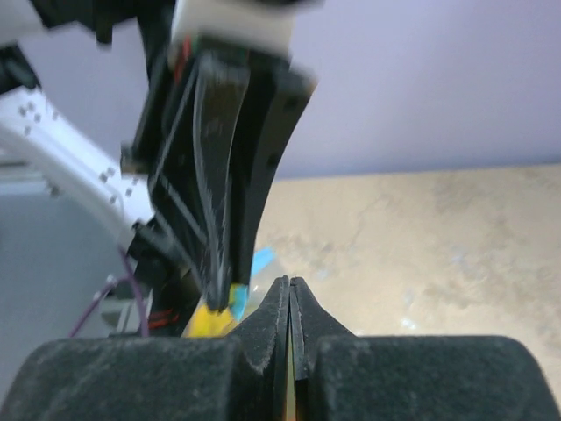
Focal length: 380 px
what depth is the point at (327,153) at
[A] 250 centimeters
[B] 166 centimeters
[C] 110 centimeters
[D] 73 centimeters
D

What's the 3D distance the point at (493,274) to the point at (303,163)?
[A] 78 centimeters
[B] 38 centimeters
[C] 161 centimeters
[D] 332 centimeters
B

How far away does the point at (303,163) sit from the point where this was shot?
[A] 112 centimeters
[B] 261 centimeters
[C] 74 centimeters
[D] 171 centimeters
C

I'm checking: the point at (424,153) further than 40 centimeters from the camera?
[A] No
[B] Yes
B

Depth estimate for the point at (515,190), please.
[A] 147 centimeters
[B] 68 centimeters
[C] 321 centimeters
B

